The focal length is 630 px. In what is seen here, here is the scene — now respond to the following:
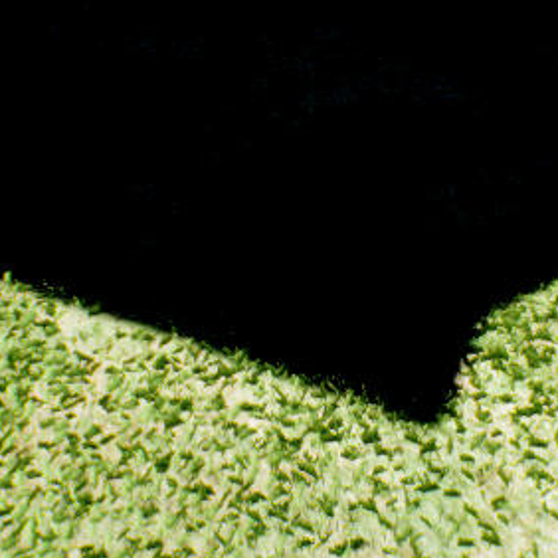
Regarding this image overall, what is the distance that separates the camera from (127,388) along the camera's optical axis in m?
4.45

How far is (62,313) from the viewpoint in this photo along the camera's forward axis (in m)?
5.08

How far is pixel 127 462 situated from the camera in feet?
13.2

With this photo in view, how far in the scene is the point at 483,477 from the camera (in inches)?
140

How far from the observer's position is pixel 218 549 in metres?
3.59

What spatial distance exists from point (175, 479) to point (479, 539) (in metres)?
1.74

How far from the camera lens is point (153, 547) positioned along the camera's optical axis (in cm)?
366

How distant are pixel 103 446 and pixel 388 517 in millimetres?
1838

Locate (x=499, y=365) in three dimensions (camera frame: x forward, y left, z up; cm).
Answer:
(399, -142, -54)

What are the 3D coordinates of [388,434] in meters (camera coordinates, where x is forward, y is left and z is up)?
(3.85, -0.68, -0.92)

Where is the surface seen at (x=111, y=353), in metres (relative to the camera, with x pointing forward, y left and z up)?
(4.73, 1.18, -0.51)

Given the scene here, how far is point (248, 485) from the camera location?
377 centimetres

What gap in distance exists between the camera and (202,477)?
3.90m

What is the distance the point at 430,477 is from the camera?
3626 mm

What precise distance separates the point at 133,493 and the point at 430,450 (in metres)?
1.76

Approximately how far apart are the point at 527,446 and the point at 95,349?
9.93 feet
